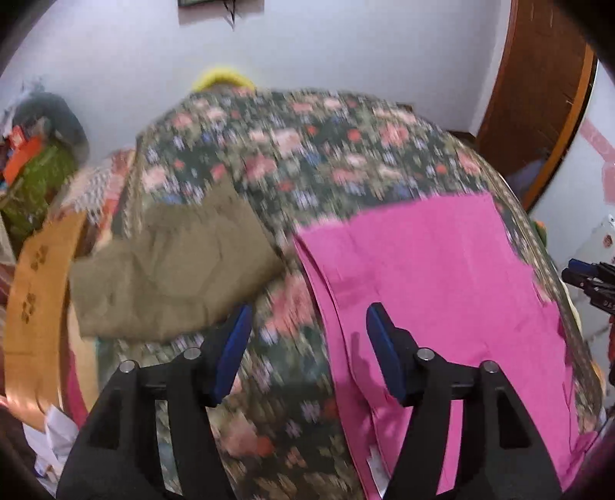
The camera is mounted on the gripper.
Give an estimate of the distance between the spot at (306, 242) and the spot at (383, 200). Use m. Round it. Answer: Just about 0.12 metres.
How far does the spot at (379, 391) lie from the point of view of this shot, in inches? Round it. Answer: It's roughly 5 inches from the lens.
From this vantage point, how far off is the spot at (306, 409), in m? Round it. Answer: The depth is 0.13 metres.
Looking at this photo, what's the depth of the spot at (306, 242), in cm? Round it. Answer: Close to 19 centimetres.
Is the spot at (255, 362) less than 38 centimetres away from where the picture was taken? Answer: yes
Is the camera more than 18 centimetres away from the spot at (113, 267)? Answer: yes
